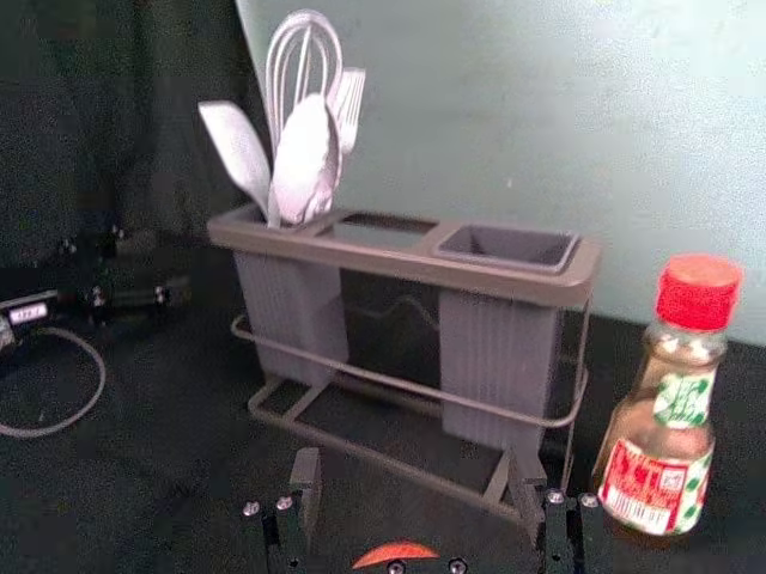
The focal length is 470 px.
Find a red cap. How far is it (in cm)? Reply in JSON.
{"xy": [698, 284], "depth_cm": 20.2}
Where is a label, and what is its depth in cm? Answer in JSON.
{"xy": [655, 495], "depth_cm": 25.3}
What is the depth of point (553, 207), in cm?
74.9
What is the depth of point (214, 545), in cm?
29.6
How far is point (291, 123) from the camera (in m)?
0.255
